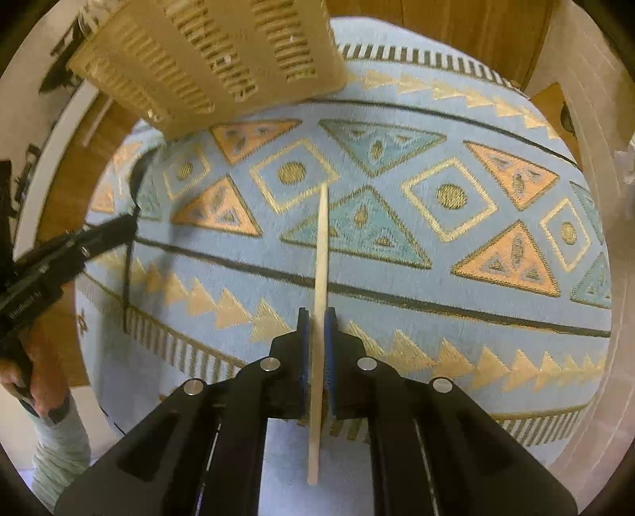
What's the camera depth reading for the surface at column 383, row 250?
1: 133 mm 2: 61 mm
1: 133 mm
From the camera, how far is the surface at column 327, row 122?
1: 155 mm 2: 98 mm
1: 155 mm
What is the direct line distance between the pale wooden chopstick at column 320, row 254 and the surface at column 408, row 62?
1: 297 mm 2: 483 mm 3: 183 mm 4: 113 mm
3: 183 mm
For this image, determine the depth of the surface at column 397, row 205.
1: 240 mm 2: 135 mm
2: 135 mm
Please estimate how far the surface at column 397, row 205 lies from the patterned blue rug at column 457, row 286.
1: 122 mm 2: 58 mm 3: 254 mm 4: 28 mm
2: 58 mm
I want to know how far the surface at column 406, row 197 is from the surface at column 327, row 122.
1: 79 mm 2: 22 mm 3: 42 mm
1: 79 mm
